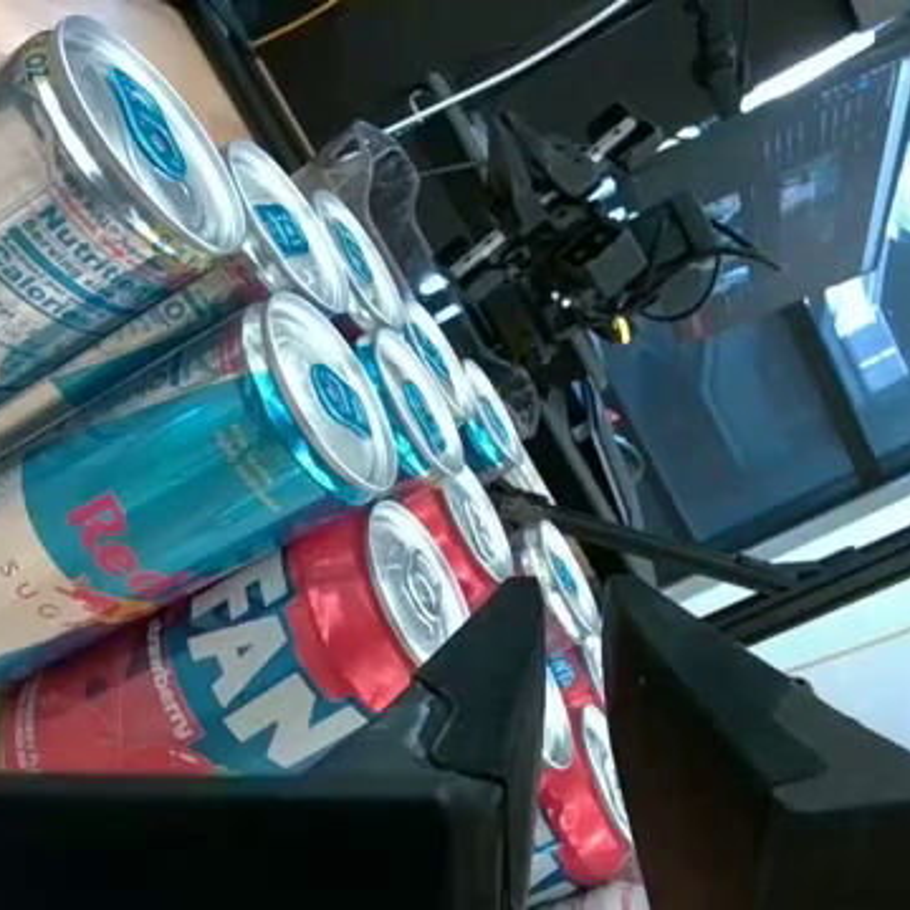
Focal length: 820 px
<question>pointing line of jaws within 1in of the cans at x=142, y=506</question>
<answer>no</answer>
